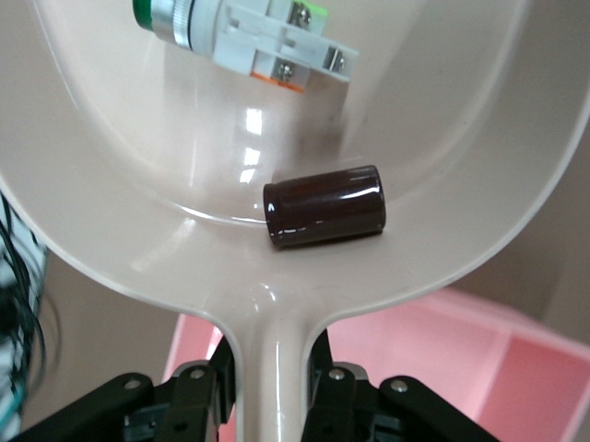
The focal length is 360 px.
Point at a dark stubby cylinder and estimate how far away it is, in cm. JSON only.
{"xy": [324, 206], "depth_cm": 16.6}
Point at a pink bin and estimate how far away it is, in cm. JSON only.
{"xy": [433, 369], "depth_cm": 38.1}
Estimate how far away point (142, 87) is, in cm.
17.0
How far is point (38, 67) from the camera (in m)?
0.153
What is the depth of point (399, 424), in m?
0.102
